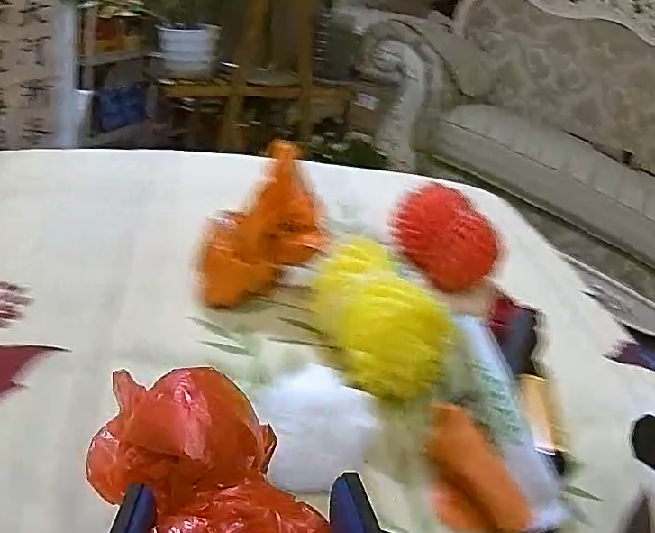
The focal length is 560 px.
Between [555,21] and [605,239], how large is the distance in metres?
1.065

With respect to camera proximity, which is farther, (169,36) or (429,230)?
(169,36)

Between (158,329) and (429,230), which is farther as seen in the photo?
(429,230)

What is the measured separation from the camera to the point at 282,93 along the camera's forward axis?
1411 millimetres

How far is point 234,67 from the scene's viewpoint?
1354 millimetres

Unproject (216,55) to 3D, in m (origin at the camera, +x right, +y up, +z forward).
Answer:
(-0.265, 0.552, 1.338)

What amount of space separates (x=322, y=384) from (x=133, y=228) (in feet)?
0.639

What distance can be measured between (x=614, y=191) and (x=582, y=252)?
0.221 metres

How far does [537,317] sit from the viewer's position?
0.269 m

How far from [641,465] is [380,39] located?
5.725ft

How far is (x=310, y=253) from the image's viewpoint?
28.7cm

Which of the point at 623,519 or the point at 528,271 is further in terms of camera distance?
the point at 528,271

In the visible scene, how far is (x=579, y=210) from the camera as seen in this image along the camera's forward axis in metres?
1.554

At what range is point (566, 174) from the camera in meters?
1.555

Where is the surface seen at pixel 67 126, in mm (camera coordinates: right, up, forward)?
(-573, 338, 1132)

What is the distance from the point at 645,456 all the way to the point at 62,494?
0.717 feet

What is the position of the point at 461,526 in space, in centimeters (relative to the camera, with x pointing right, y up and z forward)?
(5.4, -9.5, 18.8)

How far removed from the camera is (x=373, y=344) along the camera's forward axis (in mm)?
220

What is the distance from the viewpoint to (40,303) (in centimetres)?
24.8

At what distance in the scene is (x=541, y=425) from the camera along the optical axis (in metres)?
0.217

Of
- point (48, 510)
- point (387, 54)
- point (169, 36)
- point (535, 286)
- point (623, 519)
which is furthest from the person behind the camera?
point (387, 54)

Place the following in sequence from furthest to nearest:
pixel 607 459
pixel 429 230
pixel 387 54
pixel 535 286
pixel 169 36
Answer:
pixel 387 54
pixel 169 36
pixel 535 286
pixel 429 230
pixel 607 459

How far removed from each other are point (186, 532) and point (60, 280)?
8.21 inches
